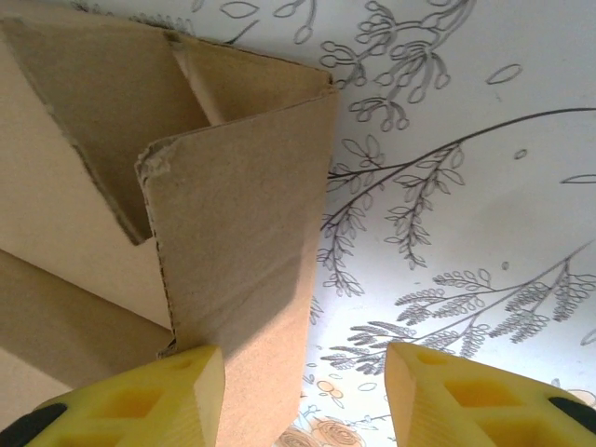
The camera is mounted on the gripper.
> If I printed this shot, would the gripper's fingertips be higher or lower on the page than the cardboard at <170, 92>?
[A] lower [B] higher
[A] lower
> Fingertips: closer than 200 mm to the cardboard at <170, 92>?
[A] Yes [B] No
[A] Yes
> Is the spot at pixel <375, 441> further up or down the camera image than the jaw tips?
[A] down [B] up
[A] down
